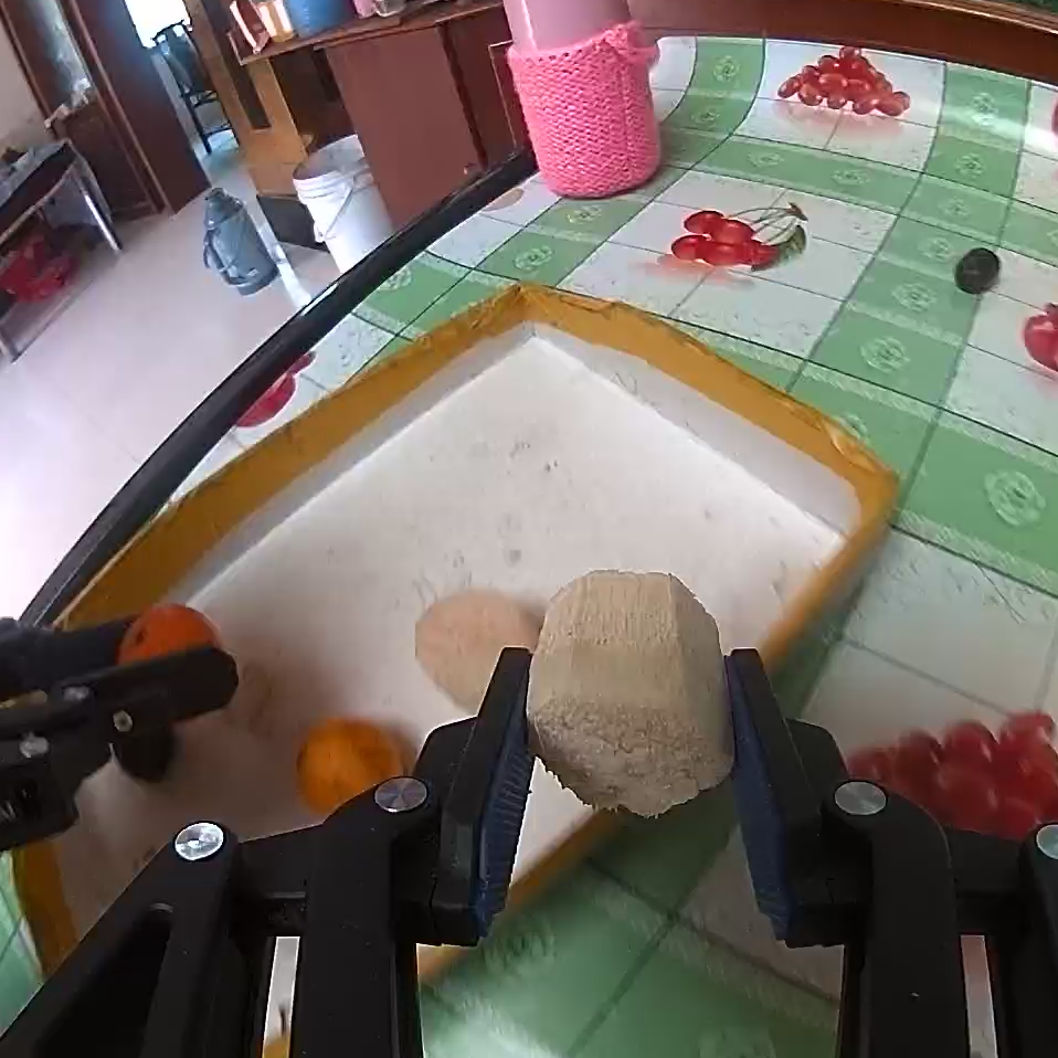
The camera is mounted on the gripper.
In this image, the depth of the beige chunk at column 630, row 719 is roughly 0.098 meters.
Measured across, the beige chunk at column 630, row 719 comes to 0.031 meters.
